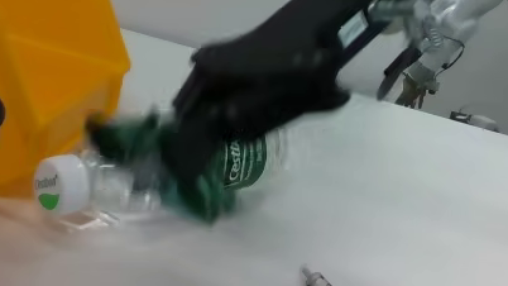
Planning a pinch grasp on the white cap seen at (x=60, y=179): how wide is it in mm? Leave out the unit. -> 31
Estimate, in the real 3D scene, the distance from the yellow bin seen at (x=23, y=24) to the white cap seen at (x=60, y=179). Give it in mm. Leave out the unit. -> 173
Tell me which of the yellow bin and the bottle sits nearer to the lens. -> bottle
